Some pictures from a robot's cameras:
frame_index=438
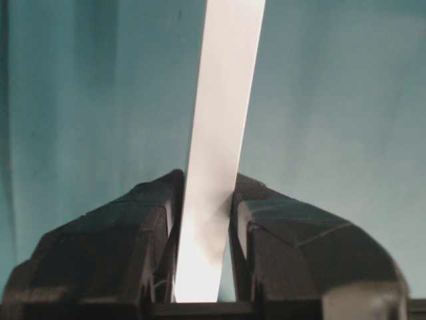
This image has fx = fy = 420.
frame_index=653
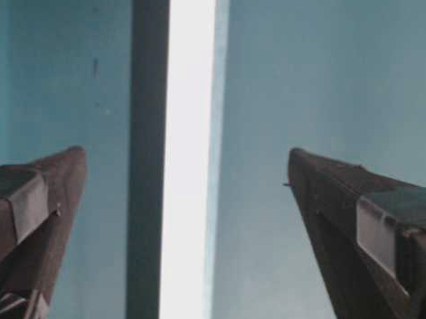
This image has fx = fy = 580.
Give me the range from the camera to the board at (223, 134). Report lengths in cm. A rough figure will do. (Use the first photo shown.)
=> 12
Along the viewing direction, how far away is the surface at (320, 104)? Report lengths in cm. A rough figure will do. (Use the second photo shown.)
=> 24
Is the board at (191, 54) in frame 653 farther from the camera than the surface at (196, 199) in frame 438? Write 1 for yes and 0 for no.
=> 1
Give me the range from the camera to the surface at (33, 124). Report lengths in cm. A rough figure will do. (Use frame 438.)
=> 37
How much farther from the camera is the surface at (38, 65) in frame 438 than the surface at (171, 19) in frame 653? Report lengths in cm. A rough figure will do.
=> 12
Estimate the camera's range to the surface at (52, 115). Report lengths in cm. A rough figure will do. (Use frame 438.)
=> 37
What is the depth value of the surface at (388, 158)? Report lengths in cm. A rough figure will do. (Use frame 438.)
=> 38
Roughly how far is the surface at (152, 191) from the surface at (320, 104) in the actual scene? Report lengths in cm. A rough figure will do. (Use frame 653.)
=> 8
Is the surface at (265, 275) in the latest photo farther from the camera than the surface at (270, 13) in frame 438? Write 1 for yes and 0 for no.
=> 0
